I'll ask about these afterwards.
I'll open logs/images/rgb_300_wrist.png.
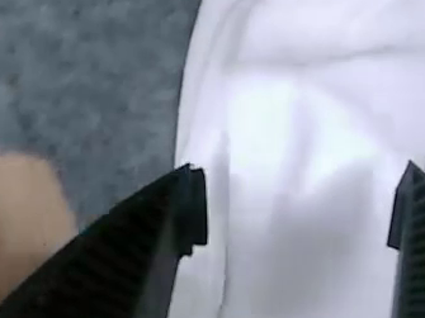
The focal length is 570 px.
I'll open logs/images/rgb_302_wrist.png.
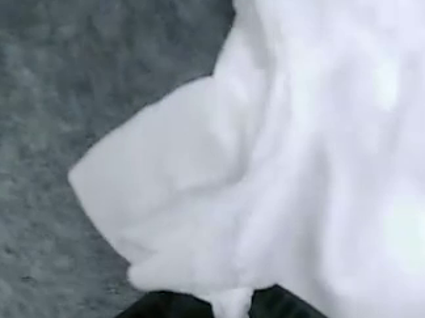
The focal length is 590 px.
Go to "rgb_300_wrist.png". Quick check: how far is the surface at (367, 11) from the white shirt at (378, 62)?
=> Approx. 1.1cm.
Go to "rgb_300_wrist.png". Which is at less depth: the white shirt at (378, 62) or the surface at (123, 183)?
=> The white shirt at (378, 62).
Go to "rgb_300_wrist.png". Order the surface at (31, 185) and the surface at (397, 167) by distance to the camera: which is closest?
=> The surface at (397, 167).
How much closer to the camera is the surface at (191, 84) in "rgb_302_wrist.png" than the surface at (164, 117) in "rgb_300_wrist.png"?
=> 2.0cm.
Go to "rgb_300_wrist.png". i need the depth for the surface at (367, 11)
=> Approx. 11.5cm.
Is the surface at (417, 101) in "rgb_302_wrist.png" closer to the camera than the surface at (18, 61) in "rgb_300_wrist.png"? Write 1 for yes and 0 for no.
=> 1
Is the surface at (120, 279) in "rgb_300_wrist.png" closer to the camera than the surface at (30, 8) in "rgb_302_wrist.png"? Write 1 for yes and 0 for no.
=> 1
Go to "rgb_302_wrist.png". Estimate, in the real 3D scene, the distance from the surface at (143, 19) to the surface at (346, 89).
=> Approx. 4.1cm.
